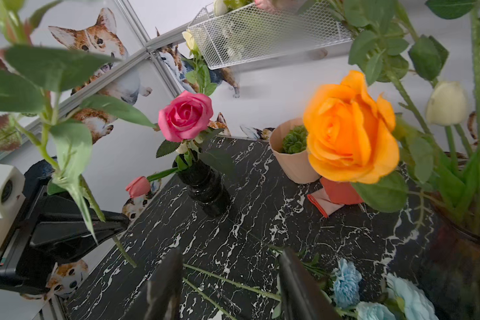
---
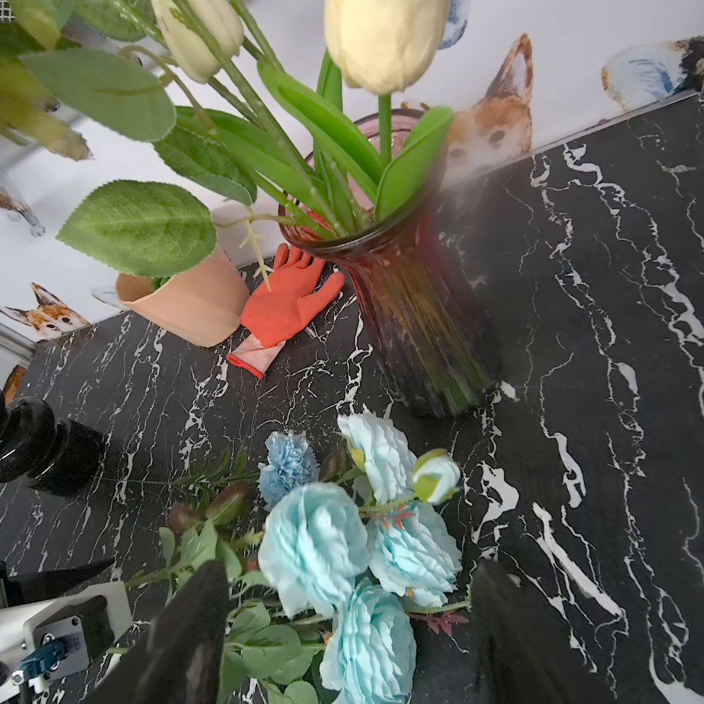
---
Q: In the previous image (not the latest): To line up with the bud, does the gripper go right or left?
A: Right
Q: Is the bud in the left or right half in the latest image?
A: Left
